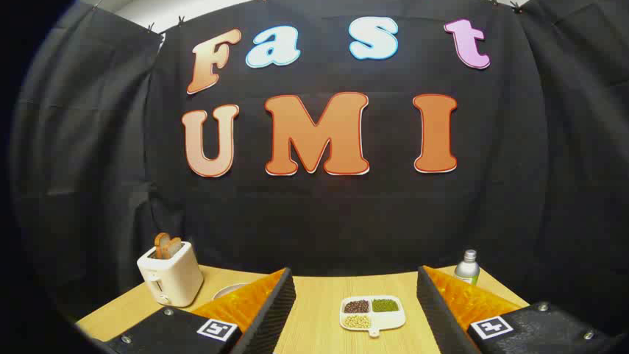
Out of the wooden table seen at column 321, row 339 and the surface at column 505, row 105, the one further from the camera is the surface at column 505, row 105.
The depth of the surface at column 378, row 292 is 58.0 cm.
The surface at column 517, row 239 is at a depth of 61.7 cm.
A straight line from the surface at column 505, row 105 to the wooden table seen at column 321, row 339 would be 97.4 cm long.
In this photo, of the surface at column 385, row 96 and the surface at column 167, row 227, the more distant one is the surface at column 167, row 227.
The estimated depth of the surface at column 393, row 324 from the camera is 41.3 cm.
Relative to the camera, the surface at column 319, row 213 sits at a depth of 78.4 cm.
